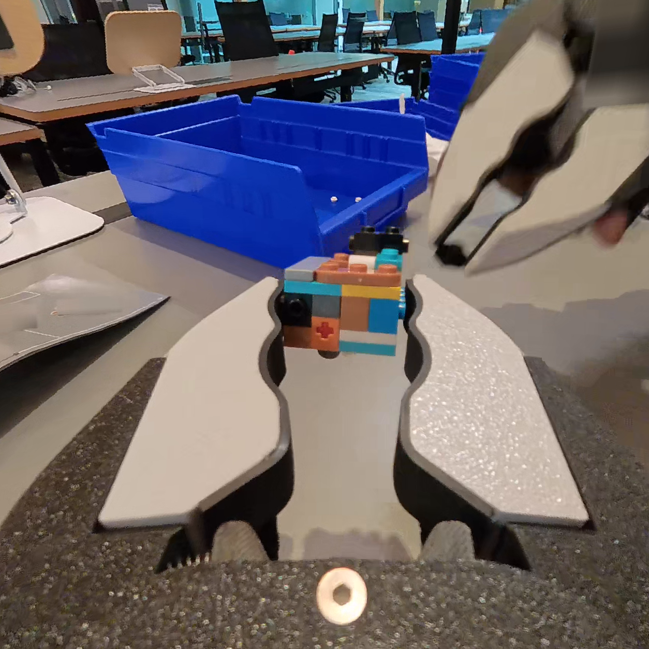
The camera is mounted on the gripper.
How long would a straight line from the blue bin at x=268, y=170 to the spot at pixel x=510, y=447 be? 293 millimetres.
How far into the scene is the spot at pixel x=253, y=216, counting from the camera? 364 millimetres.
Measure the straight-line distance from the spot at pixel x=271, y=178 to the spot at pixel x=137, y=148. 174 millimetres.
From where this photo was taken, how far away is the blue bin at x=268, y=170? 318 millimetres.
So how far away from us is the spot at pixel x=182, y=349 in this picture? 97 millimetres.
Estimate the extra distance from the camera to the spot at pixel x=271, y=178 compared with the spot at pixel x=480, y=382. 235 millimetres.
